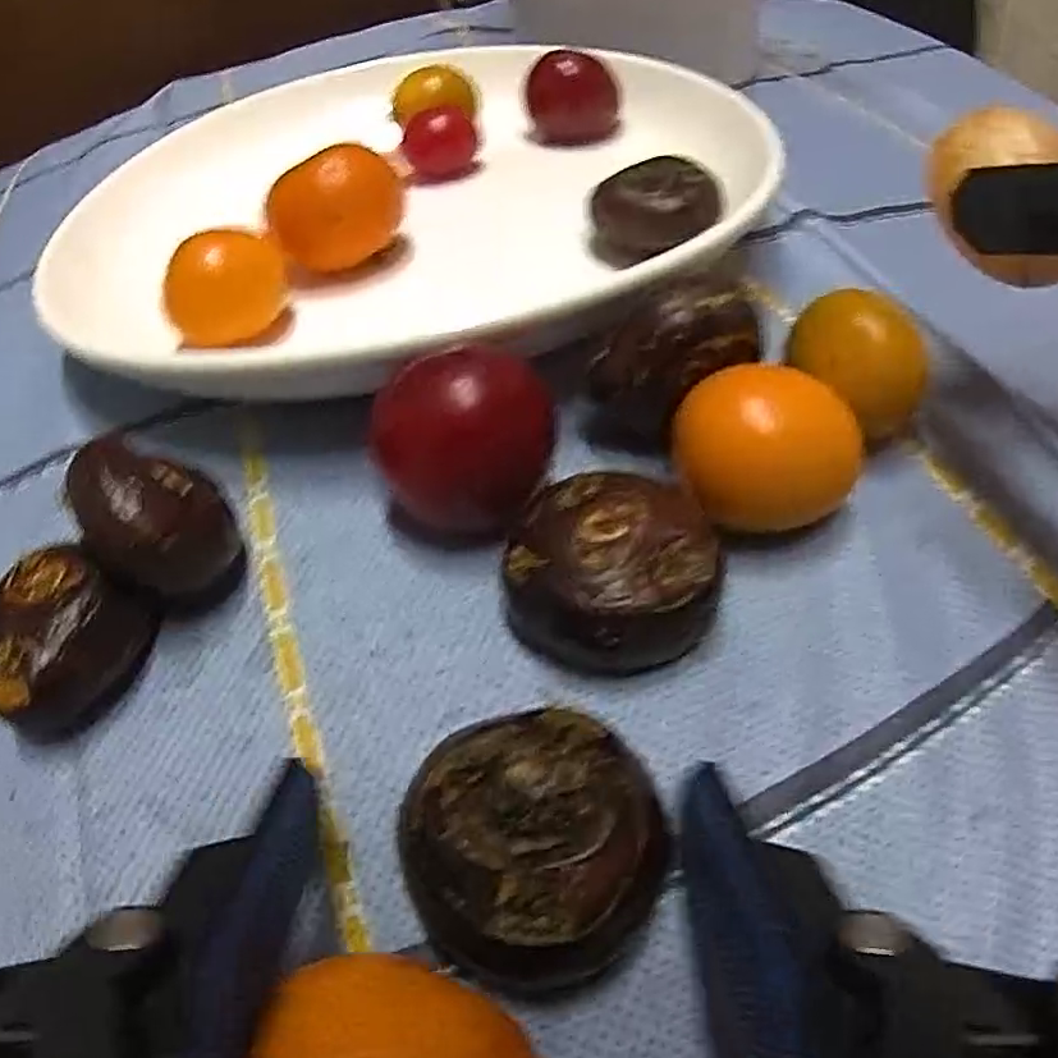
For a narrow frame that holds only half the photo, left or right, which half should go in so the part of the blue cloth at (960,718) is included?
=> right
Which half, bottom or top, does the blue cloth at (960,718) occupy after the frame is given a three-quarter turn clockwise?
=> top
